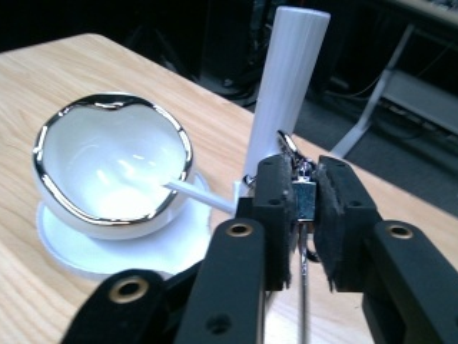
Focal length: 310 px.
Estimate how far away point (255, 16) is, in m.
1.598
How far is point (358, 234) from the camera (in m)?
0.077
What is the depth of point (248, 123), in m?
0.498
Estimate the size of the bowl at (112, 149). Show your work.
Real size ≈ 12.4 cm
Edges: (113, 93), (113, 238)
Size in the image = 238 − 93 = 145 px
